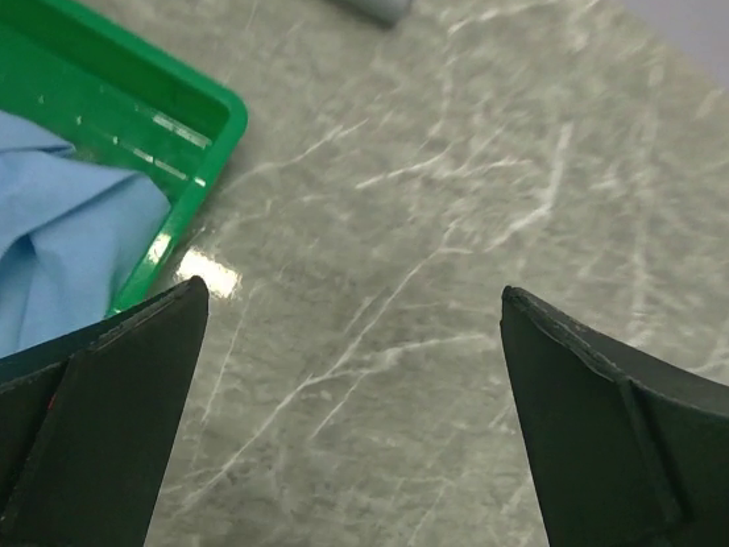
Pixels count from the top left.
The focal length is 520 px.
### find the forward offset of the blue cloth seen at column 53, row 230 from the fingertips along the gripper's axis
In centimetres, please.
9.8

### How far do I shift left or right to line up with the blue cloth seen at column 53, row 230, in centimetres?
left by 17.2

